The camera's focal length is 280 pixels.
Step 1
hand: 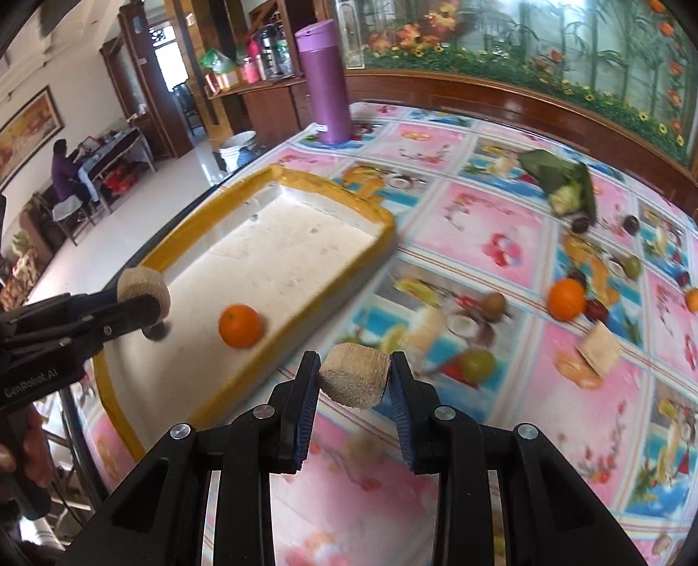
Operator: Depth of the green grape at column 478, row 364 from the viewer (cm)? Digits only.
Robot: 16.2
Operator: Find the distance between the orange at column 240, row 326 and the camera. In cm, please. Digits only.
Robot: 20.0
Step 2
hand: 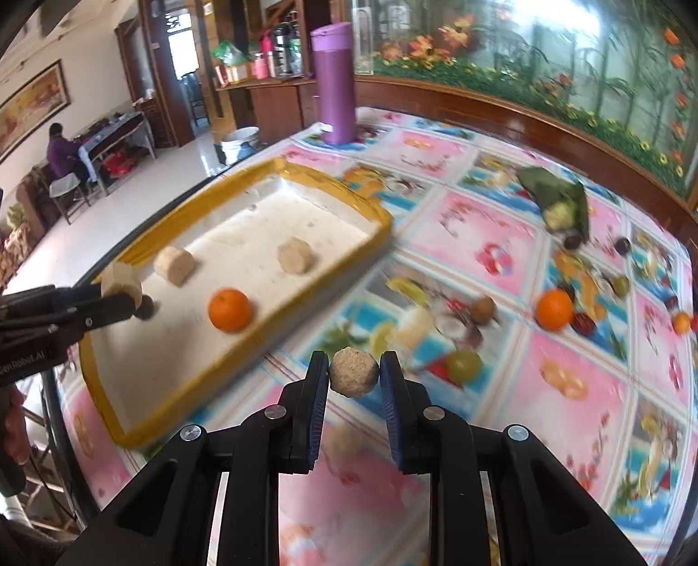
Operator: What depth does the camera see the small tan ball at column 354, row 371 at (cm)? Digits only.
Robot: 11.3
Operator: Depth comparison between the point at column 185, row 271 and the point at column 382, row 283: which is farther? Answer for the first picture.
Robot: point at column 185, row 271
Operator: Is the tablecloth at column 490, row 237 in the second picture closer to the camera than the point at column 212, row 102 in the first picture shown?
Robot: Yes.
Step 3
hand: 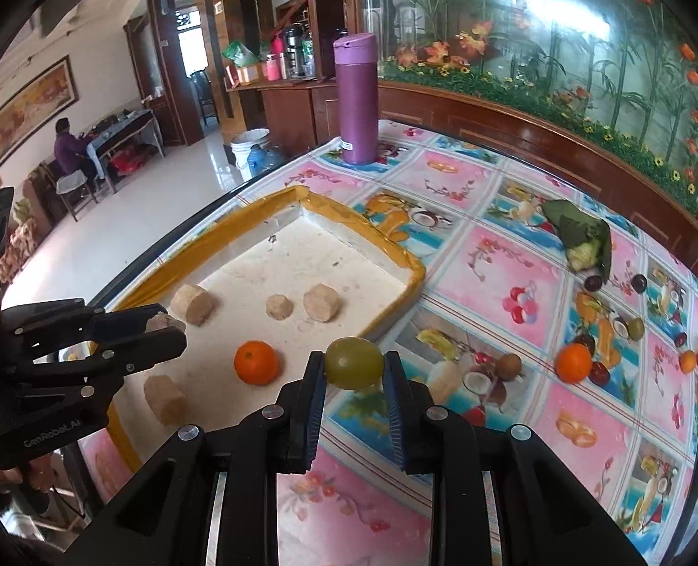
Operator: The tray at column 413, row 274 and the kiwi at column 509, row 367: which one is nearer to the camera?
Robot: kiwi
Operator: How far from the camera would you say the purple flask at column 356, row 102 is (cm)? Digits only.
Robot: 36.0
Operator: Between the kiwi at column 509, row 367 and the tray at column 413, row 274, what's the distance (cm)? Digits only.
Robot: 11.4
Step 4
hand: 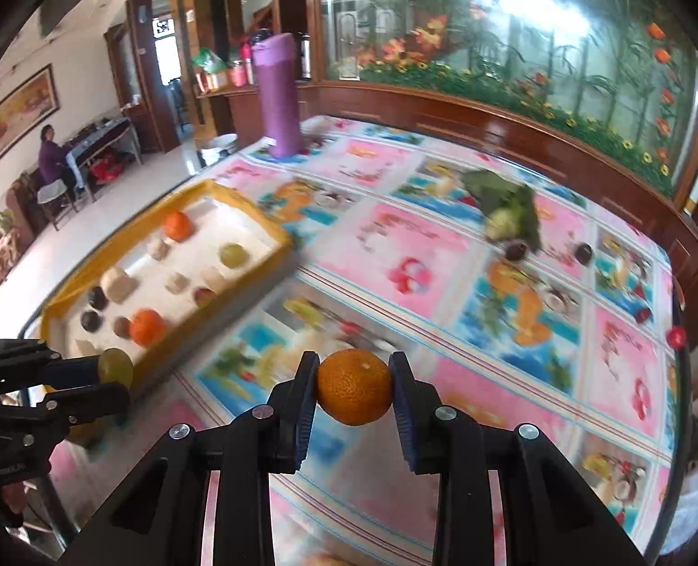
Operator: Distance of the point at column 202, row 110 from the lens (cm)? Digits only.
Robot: 167.6
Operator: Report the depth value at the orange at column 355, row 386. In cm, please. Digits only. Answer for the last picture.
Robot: 9.6
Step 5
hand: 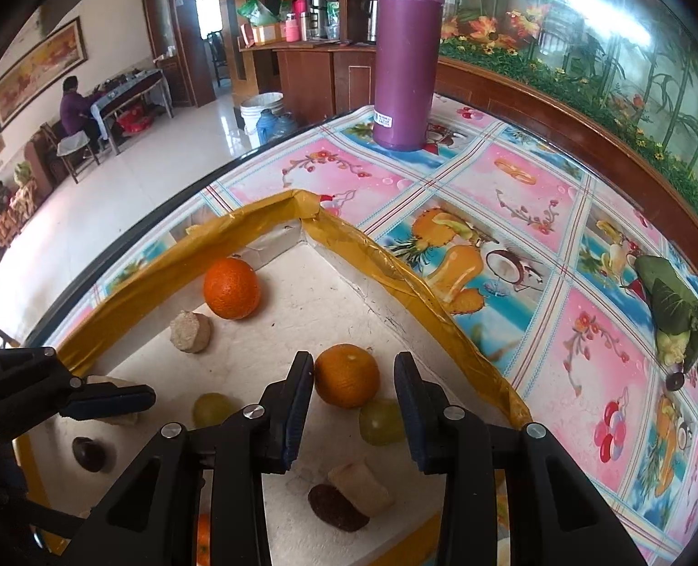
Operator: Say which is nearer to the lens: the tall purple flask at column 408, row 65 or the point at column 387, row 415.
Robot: point at column 387, row 415
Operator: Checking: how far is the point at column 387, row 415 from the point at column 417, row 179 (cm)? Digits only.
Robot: 21.0
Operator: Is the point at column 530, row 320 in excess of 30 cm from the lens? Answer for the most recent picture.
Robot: No.
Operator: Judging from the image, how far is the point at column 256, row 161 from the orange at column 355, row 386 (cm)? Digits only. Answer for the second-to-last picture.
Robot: 45.9
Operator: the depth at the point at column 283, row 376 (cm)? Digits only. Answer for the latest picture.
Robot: 14.5
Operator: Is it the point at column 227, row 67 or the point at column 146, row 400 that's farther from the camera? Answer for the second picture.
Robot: point at column 227, row 67
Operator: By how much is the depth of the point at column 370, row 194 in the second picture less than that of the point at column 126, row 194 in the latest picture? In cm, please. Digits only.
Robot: 130.5
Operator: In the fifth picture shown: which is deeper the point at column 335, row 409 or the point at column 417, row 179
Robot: point at column 417, row 179
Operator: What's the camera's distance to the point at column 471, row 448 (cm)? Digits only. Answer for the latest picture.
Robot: 5.9
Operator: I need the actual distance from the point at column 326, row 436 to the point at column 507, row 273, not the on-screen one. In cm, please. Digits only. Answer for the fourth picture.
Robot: 22.7
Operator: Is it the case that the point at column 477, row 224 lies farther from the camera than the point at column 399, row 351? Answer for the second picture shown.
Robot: Yes.
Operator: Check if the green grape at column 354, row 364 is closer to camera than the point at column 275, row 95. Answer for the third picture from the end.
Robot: Yes.
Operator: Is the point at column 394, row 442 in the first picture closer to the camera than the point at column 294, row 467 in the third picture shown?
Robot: No.
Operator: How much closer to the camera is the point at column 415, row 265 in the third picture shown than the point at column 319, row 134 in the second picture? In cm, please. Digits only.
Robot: 24.4
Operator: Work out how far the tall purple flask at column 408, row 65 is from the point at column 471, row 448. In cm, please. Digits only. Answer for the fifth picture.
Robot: 29.2
